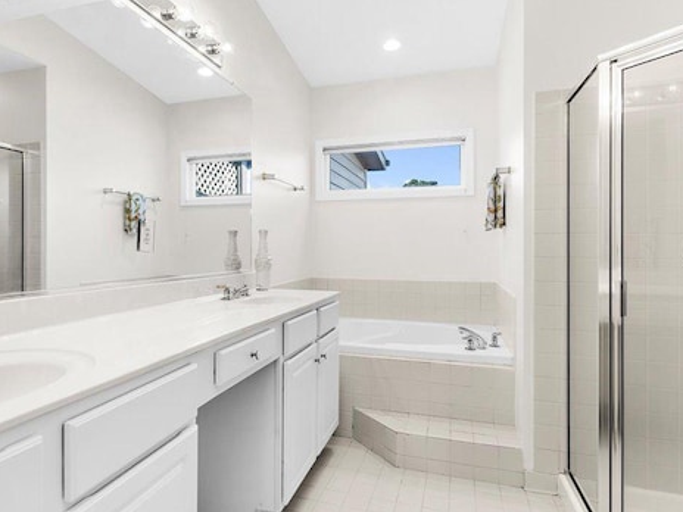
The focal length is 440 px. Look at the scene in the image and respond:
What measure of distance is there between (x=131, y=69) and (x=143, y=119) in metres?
0.19

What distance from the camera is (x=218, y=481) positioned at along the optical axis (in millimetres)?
1717

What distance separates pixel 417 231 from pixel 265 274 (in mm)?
1588

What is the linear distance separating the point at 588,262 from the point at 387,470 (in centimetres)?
141

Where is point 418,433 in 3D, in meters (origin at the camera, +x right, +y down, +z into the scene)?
(0.40, 0.94, 2.37)

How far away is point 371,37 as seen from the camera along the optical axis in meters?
3.10

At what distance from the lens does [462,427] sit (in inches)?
97.4

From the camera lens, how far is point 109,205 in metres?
1.54

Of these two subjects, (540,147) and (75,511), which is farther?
(540,147)

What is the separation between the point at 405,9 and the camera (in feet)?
9.22

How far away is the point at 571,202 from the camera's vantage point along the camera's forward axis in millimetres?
2144

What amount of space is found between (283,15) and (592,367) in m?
2.70

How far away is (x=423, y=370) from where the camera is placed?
262 cm

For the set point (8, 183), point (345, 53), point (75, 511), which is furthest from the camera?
point (345, 53)

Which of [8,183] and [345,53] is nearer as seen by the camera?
[8,183]

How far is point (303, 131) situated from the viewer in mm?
3634

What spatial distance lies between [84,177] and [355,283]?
8.47 feet

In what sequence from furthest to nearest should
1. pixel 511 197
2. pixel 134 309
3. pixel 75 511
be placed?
pixel 511 197 > pixel 134 309 > pixel 75 511

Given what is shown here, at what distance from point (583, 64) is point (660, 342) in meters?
1.29

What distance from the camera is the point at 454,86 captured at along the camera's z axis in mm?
3575

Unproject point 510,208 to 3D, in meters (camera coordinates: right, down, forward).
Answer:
(0.98, -0.28, 2.68)

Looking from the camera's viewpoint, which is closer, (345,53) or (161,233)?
(161,233)

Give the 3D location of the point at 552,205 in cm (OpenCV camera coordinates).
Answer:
(100, -24, 219)
